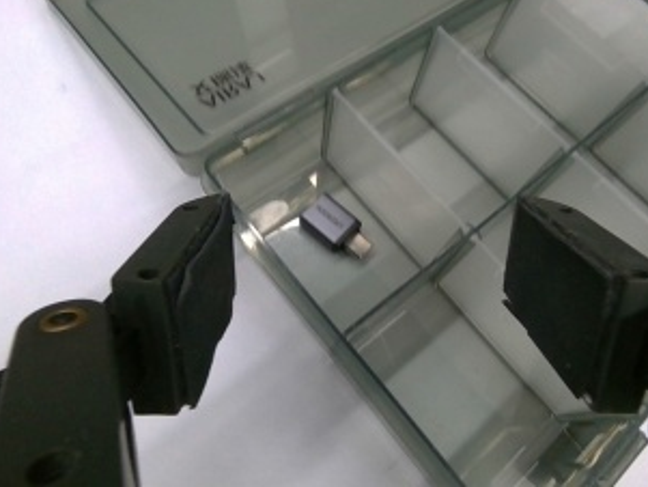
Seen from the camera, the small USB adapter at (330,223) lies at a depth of seven inches.
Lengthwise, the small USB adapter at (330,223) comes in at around one inch.
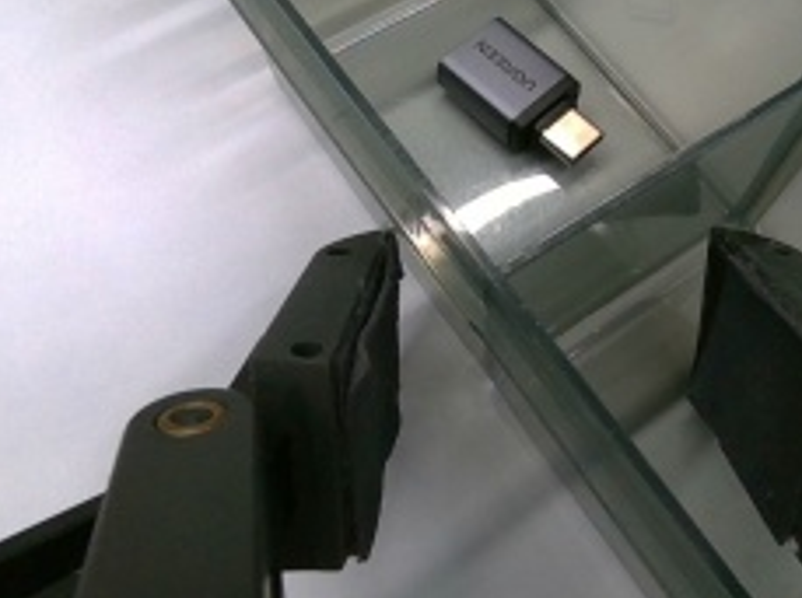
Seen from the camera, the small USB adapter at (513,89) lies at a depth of five inches.
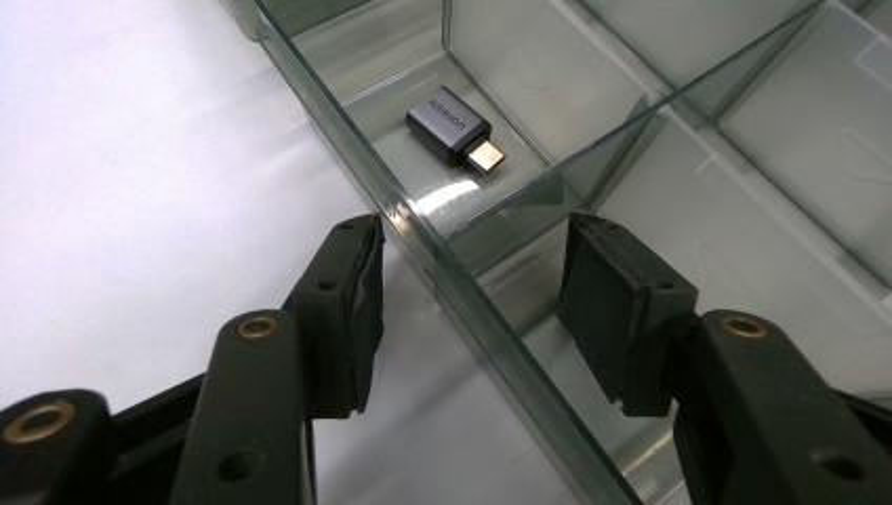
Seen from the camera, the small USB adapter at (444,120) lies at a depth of five inches.
